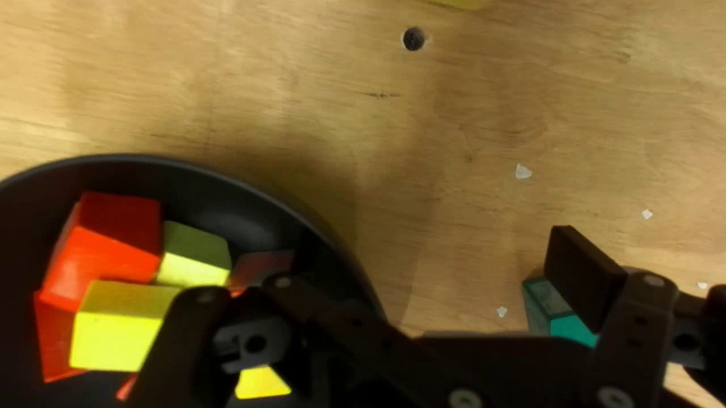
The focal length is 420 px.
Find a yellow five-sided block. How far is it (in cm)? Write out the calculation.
Pixel: (195, 265)
Opposite edges: (164, 252), (231, 261)
Span in the image = sqrt((231 - 164)^2 + (261 - 252)^2) = 68 px
Physical span: about 2.7 cm
Depth = focal length * physical span / span in the image = 420 * 2.7 / 68 = 16.7 cm
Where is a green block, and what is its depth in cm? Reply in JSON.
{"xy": [553, 321], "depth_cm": 17.4}
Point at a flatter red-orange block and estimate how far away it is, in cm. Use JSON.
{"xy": [109, 241], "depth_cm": 15.4}
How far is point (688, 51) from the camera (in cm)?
17.2
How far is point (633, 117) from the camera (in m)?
0.180
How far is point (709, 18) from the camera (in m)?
0.168
